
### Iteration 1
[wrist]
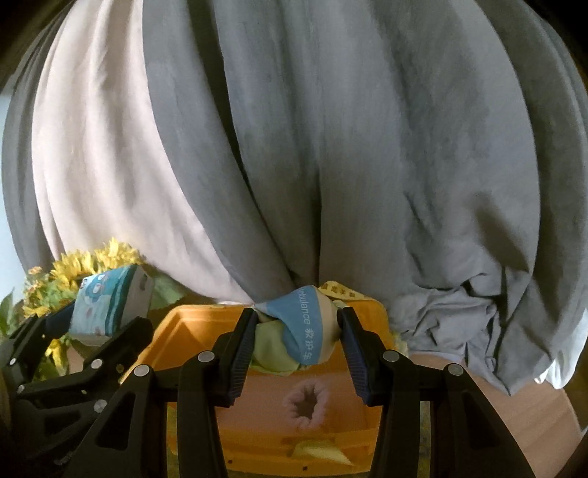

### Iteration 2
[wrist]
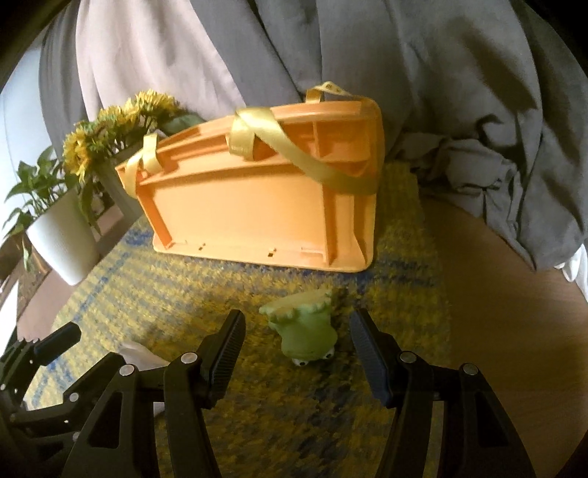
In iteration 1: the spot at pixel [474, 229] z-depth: 9 inches
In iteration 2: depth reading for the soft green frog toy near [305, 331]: 6 inches
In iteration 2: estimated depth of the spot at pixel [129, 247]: 13 inches
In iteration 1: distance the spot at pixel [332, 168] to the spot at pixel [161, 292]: 13 inches
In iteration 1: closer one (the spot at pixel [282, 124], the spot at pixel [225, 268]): the spot at pixel [282, 124]
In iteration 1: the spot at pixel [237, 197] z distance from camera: 10 inches
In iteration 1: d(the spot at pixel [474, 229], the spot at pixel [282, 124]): 11 inches
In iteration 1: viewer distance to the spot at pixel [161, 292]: 13 inches
